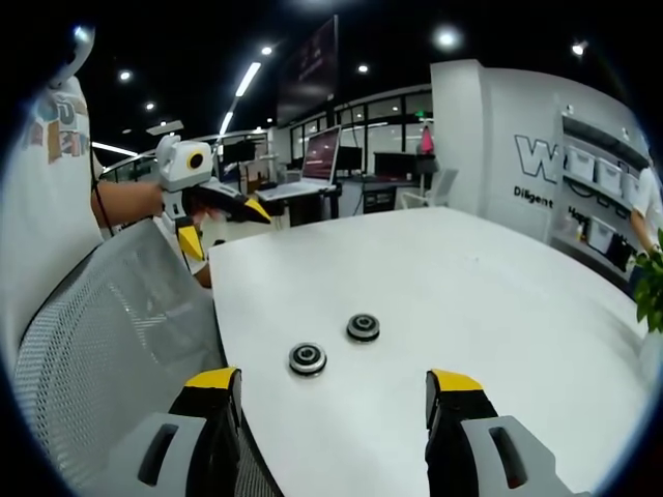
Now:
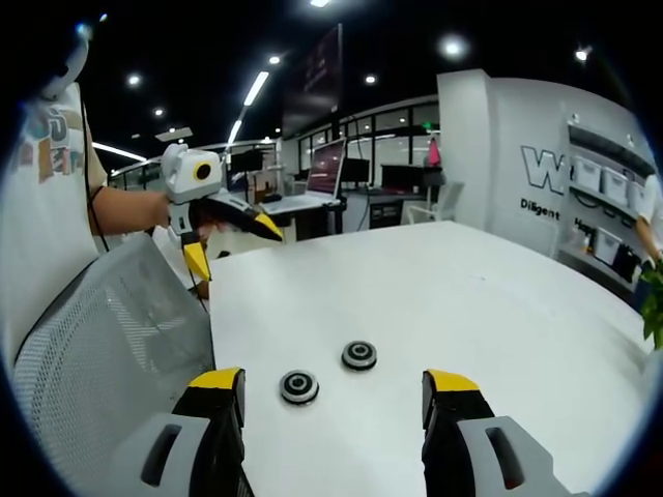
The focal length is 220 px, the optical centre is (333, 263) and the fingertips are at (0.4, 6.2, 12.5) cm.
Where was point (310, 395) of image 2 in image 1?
[318, 366]
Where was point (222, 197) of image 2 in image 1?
[212, 185]
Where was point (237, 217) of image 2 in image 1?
[228, 204]
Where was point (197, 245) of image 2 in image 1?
[191, 229]
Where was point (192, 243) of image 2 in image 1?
[186, 227]
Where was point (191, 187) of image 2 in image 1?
[184, 176]
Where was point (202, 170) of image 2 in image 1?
[195, 159]
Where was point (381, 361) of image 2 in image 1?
[384, 333]
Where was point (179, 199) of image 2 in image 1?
[173, 187]
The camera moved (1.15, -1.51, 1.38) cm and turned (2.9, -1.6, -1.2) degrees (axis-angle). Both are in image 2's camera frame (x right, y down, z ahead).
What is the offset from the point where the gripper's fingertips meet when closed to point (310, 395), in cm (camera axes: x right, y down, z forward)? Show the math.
Match in image 1: (318, 366)
Lens distortion: too large to triangulate
Depth ≈ 19.9 cm
Right of the camera ≈ -2.5 cm
Down from the camera ≈ 13.8 cm
From the fingertips = (right, down, depth) - fingertips = (-2.5, 13.8, 19.9) - (0.4, 6.2, 12.5) = (-2.9, 7.6, 7.4) cm
Between the fingers? no
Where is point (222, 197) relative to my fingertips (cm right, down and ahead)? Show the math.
Match in image 1: (212, 185)
Lens distortion: too large to triangulate
Depth ≈ 26.9 cm
Right of the camera ≈ -15.6 cm
Down from the camera ≈ -9.2 cm
From the fingertips = (right, down, depth) - fingertips = (-15.6, -9.2, 26.9) - (0.4, 6.2, 12.5) = (-16.0, -15.4, 14.4) cm
Between the fingers? no
